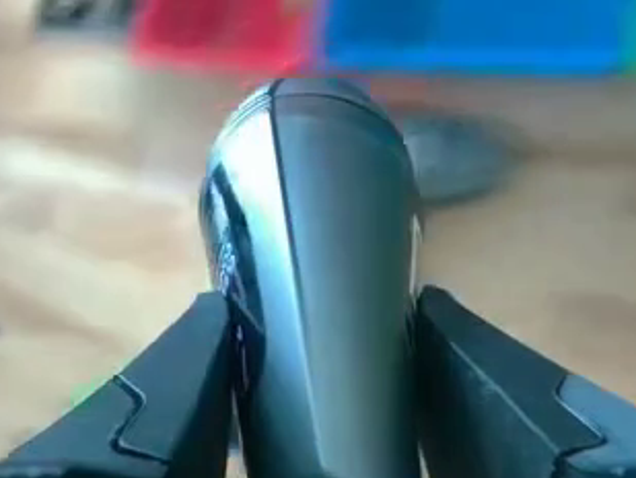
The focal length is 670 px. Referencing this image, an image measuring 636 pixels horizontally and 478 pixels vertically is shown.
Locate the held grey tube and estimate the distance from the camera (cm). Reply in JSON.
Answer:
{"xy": [313, 301], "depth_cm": 8.8}

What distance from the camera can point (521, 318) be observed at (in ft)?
0.859

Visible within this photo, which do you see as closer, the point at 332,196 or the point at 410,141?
the point at 332,196

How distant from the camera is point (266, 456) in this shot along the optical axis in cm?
8.4

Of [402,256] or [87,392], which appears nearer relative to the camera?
[402,256]

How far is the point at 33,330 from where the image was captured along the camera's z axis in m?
0.470

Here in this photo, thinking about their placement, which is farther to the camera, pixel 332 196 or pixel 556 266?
pixel 556 266

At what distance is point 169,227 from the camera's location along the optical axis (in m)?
0.387

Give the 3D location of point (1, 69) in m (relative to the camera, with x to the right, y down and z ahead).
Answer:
(-0.262, -0.140, 0.531)

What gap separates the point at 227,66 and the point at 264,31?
0.093 feet

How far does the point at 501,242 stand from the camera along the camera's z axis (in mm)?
268

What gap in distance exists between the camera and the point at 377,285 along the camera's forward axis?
0.302 ft

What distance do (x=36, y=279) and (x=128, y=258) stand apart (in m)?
0.109

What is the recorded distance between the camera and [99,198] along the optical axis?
43.3 centimetres

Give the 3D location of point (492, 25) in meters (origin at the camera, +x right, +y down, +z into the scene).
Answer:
(0.070, -0.086, 0.273)

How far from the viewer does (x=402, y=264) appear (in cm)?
9.7

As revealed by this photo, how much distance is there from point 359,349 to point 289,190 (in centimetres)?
2.5
